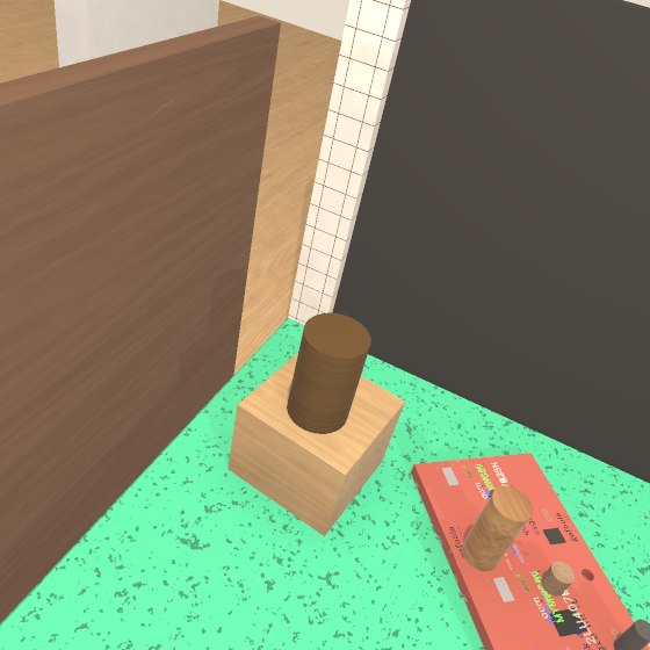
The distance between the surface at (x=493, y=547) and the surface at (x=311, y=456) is 14 centimetres.
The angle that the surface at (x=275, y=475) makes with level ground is 90 degrees.
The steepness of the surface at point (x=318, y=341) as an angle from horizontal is 1 degree.
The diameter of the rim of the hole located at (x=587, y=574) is 1 centimetre.
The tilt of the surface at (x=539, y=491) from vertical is 90 degrees.
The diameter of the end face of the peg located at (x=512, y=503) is 3 centimetres.
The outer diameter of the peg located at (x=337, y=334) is 4 centimetres.
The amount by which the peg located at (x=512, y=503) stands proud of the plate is 6 centimetres.
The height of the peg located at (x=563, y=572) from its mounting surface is 2 centimetres.
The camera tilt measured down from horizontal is 38 degrees.
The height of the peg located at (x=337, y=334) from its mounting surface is 7 centimetres.
